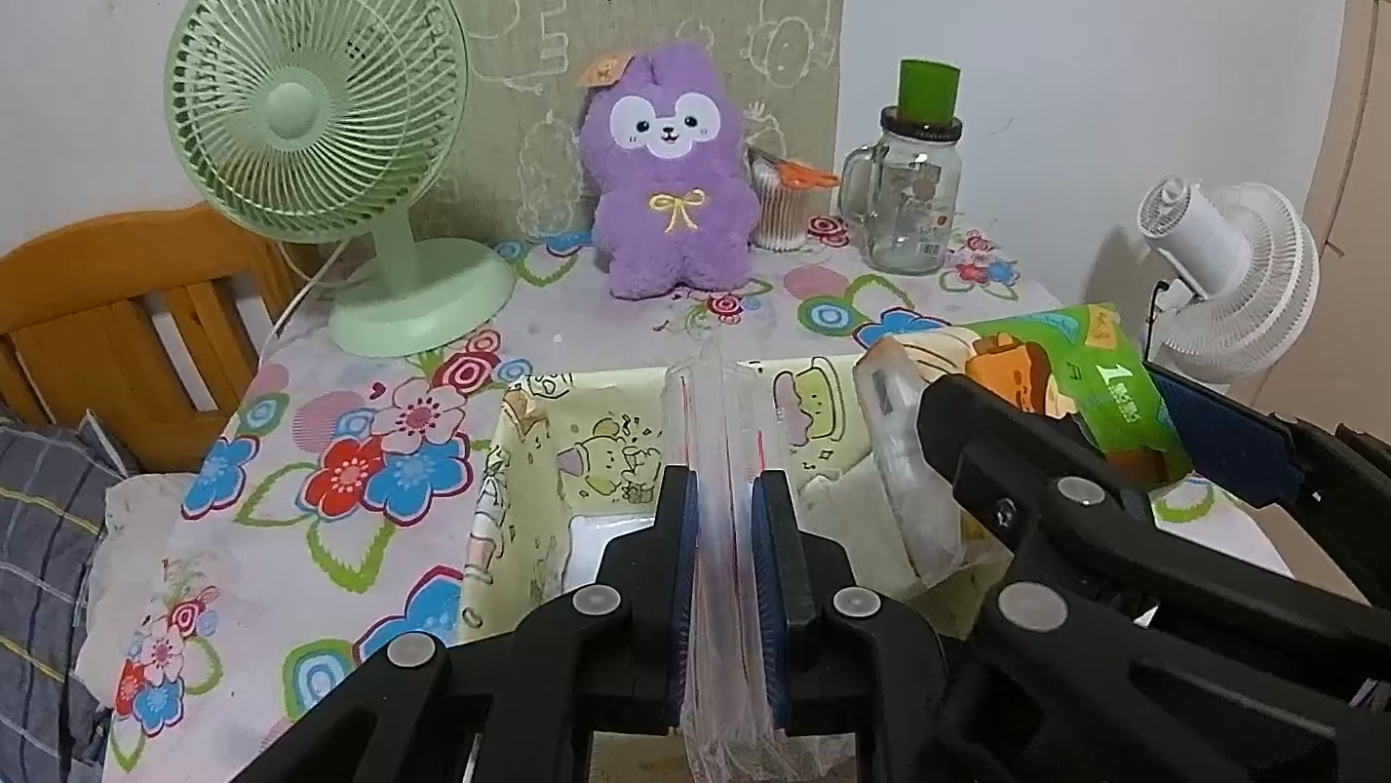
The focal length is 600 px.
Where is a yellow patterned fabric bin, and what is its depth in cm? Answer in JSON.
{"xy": [525, 428], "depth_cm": 23.8}
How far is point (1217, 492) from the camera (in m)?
0.291
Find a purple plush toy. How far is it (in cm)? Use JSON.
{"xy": [668, 185], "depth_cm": 45.8}
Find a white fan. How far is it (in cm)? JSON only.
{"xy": [1227, 272], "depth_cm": 55.0}
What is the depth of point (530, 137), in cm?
53.4
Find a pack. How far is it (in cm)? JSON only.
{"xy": [1082, 370], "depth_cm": 11.6}
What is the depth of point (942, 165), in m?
0.464
